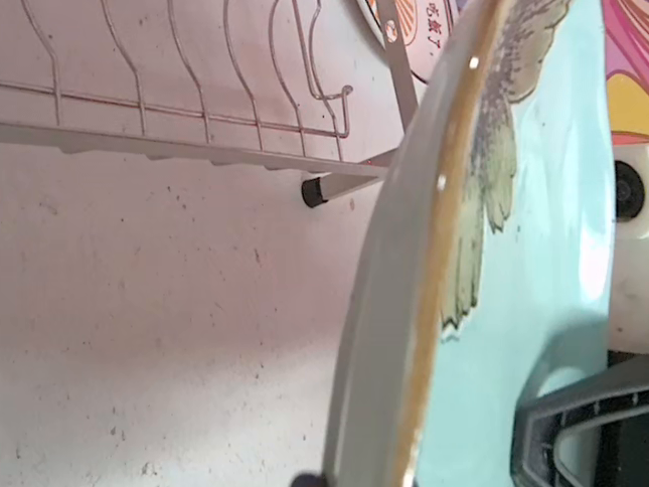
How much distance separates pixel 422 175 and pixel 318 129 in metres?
0.34

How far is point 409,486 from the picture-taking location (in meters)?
0.07

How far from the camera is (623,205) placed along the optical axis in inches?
9.54

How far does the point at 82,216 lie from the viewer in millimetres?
271

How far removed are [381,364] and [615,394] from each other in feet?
0.49

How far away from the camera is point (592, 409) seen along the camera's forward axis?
19.9cm

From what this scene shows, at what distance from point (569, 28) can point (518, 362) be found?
8.4 cm

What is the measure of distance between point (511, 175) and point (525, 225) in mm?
18

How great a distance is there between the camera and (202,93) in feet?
1.11

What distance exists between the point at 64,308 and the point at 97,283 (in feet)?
0.06

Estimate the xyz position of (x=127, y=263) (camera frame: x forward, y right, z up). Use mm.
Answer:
(286, -80, -5)

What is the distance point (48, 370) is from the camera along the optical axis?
250 mm

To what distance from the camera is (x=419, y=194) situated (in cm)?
8.3

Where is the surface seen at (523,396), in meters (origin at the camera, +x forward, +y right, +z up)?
(0.189, 0.054, -0.037)

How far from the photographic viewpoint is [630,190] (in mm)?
240

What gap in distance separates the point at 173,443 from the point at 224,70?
172mm

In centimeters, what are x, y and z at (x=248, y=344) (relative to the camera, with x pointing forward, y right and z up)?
(33.8, -3.6, -4.2)

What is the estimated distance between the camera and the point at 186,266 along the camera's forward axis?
31.4cm
